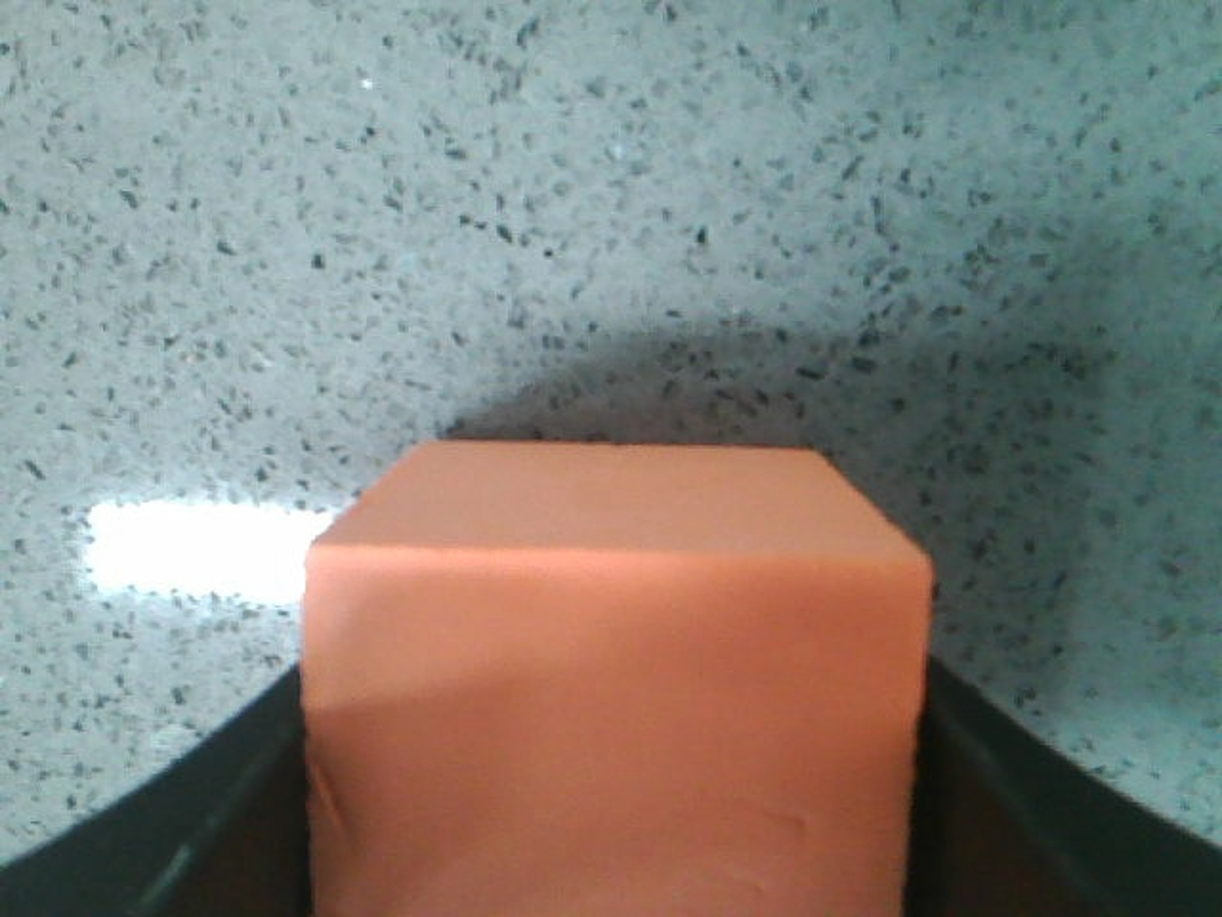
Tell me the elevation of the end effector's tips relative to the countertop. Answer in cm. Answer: About 4cm
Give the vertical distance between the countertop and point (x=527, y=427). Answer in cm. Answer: About 0cm
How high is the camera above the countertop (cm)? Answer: About 15cm
